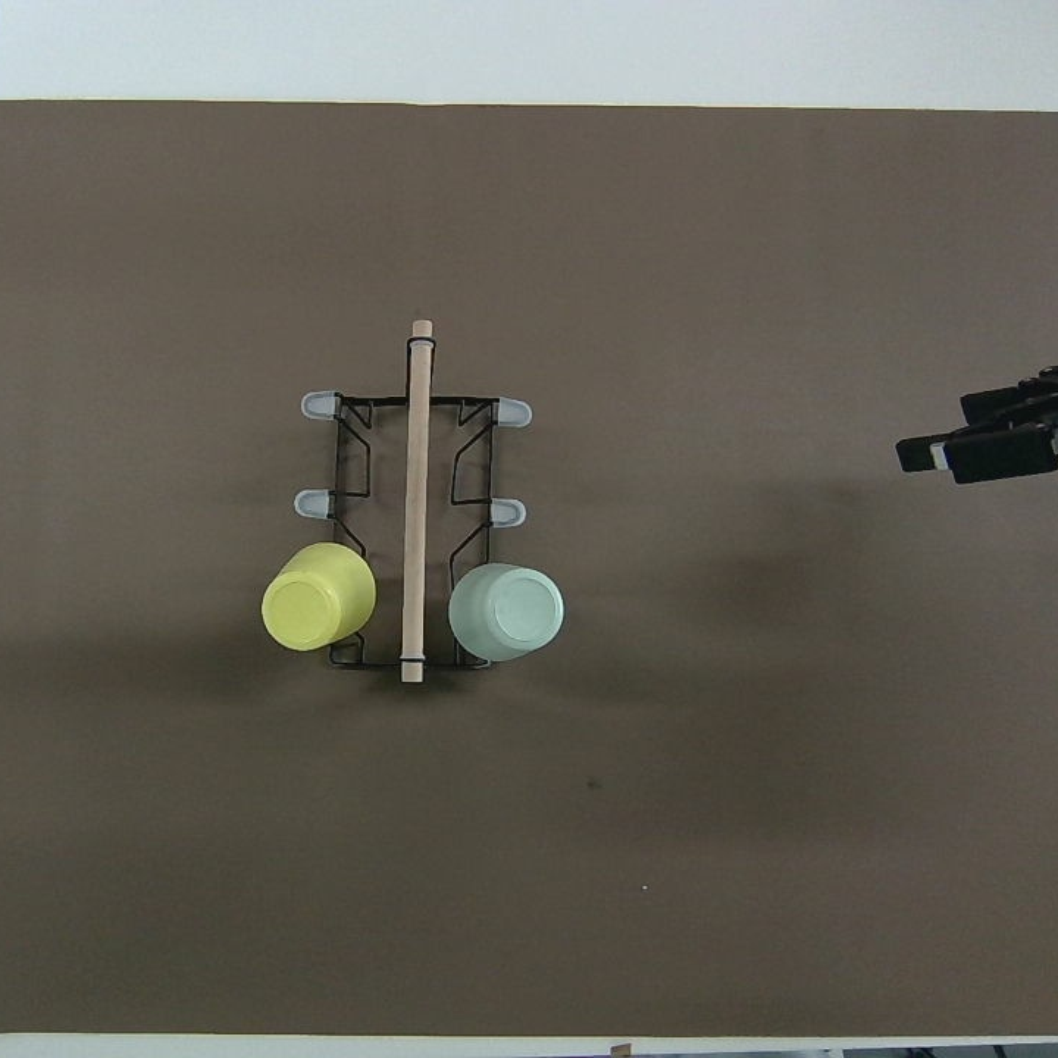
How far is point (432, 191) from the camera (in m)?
0.890
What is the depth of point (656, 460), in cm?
87.1
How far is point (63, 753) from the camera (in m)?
0.838
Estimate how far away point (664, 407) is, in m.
0.873
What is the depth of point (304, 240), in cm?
88.8
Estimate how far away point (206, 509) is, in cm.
85.9
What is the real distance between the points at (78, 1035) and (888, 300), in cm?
91.9
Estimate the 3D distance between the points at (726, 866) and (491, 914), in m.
0.197
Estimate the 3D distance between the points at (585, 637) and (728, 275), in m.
0.342
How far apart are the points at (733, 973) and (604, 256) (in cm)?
61.0
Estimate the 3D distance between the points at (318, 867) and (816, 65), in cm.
83.0
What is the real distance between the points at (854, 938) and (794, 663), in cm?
22.4
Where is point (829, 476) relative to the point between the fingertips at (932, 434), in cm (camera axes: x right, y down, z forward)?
-0.2, 2.1, 16.5
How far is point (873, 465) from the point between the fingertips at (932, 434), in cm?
17.2
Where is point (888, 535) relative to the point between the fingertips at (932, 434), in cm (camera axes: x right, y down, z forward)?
4.3, 7.1, 15.3
